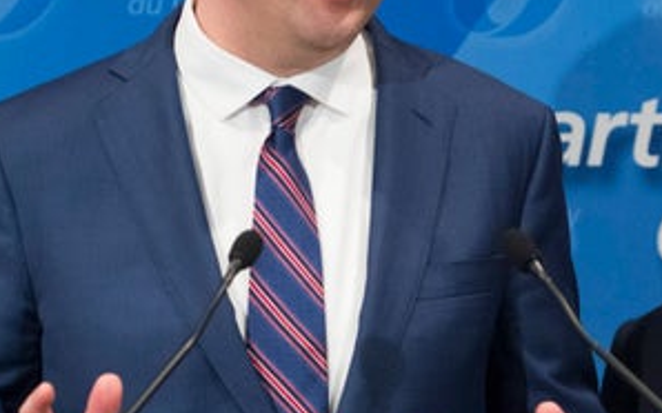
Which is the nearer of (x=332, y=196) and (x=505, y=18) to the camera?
(x=332, y=196)

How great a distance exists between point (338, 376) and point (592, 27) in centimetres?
151

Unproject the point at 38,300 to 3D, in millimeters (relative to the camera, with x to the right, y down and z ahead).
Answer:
(-413, 133, 2812)

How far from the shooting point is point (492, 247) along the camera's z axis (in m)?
2.85

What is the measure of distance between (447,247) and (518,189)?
0.17m

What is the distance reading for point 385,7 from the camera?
406 cm

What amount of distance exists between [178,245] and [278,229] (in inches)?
5.9

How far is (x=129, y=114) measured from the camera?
2870 millimetres

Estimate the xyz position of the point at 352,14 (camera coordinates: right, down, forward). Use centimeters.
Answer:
(3, -28, 284)

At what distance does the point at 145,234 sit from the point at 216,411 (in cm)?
27

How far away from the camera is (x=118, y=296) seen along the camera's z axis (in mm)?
2743

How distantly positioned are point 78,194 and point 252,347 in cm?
34

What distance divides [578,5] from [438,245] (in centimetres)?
135

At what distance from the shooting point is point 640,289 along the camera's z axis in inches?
160

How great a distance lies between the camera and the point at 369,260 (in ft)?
9.14

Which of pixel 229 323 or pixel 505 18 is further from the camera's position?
pixel 505 18

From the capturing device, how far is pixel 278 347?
108 inches

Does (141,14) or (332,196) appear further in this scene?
(141,14)

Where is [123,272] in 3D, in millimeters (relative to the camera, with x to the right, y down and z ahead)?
(-289, 91, 2759)

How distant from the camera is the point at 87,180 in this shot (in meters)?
2.83

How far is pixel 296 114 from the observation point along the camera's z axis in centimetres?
291
